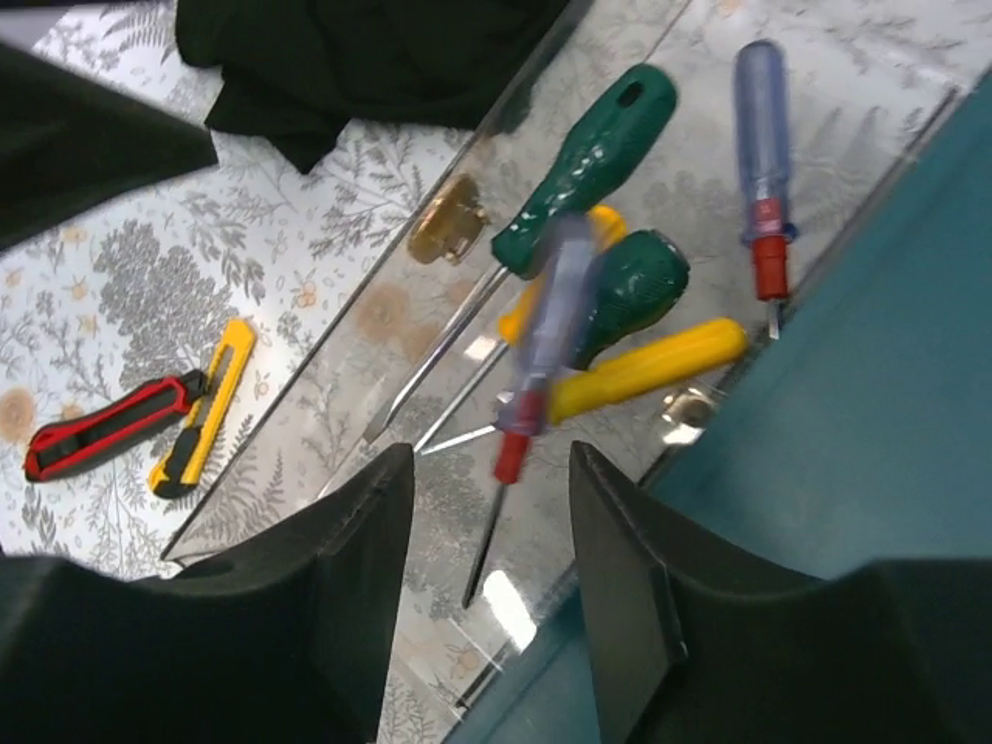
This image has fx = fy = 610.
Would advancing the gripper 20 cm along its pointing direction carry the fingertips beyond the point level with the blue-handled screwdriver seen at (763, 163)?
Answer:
Yep
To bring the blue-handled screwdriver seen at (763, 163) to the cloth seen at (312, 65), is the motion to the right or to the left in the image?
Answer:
Left
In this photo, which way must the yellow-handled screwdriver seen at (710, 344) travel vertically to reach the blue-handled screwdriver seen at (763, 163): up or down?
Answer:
Up
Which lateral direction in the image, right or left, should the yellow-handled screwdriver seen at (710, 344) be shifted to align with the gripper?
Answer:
Left
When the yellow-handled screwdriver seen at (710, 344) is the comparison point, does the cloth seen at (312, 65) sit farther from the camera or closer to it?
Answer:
Farther
